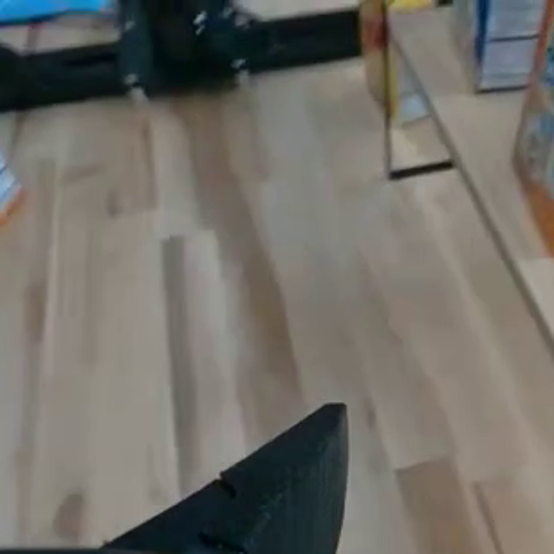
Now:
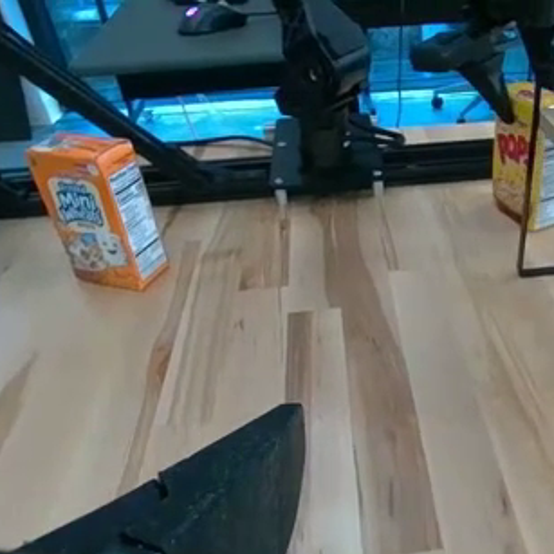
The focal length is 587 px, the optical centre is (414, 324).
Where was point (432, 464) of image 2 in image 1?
[308, 387]
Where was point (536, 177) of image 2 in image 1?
[393, 75]
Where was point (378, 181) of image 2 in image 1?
[241, 70]
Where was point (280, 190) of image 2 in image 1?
[136, 88]
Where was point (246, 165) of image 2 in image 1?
[89, 57]
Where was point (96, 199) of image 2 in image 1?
out of view
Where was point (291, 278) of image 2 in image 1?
[159, 198]
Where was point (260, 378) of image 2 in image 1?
[141, 315]
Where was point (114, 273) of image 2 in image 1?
out of view
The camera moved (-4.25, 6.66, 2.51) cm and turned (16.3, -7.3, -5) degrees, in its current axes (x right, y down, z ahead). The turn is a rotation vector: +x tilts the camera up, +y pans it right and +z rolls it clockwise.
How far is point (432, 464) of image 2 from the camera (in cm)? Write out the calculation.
In image 1: (308, 387)
Lens distortion: small
With the camera's turn undone = (308, 387) rotated by (-16.3, 7.3, 5) degrees = (366, 557)
Disparity in y = 557 - 464 = 93 px
Pixels from centre = 557 - 324 = 233 px
Depth = (focal length * move down - pixels from centre * move ahead) / disparity = (587 * 6.66 - 233 * 2.51) / 93 = (3909.42 - 584.83) / 93 = 3324.59 / 93 = 35.7 cm
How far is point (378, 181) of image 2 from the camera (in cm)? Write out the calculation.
In image 1: (241, 70)
Lens distortion: small
With the camera's turn undone = (241, 70) rotated by (-16.3, 7.3, 5) degrees = (343, 245)
Disparity in y = 245 - 181 = 64 px
Pixels from centre = 245 - 324 = -79 px
Depth = (focal length * move down - pixels from centre * move ahead) / disparity = (587 * 6.66 - (-79) * 2.51) / 64 = (3909.42 - (-198.29)) / 64 = 4107.71 / 64 = 64.2 cm
